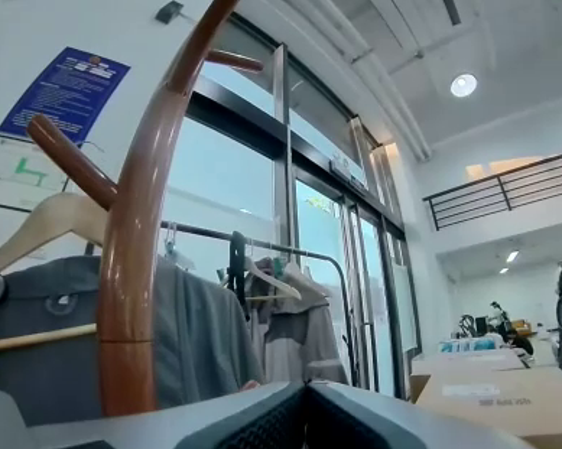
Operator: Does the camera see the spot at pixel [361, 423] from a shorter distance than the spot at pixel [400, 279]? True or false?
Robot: True.
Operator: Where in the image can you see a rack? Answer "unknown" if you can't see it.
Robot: [127, 272]
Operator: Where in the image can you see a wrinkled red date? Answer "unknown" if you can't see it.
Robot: unknown
